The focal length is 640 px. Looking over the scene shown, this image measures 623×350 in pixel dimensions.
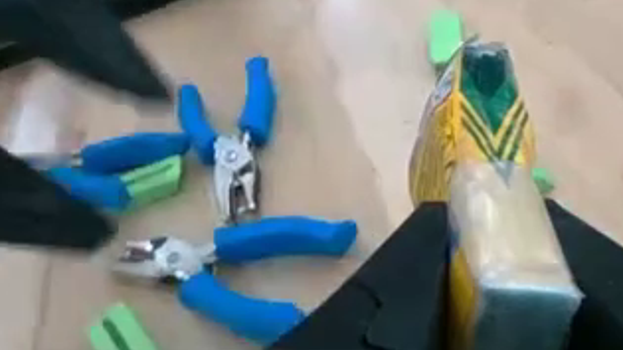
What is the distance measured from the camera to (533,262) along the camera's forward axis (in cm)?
7.4

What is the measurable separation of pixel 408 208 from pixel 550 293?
25.6 centimetres

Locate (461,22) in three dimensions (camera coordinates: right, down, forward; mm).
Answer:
(99, -101, 410)

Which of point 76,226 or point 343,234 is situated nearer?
point 76,226

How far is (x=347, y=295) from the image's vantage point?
0.238 feet

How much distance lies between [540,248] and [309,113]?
1.107ft

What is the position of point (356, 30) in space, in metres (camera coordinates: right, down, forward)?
(0.033, -0.103, 0.456)

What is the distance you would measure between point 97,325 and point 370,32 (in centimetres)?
24.9

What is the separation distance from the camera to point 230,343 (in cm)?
31.2

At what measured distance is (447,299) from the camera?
8.1 cm

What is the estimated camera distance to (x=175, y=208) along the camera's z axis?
391 millimetres

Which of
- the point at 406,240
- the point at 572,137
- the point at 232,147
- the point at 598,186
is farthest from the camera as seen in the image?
the point at 232,147

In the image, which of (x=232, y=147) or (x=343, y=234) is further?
(x=232, y=147)

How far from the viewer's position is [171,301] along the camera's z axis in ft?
1.12

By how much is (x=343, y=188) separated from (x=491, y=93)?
24.6 centimetres

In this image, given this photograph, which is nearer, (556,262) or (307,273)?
(556,262)

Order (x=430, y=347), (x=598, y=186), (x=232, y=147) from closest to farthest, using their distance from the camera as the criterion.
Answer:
(x=430, y=347) < (x=598, y=186) < (x=232, y=147)

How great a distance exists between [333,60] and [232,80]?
0.07 m

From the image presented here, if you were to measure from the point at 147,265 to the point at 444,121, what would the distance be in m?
0.27

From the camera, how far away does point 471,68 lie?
115 millimetres

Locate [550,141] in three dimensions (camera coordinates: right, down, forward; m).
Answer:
(0.125, -0.017, 0.320)

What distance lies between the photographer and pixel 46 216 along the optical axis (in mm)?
150

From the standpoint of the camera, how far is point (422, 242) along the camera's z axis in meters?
0.09
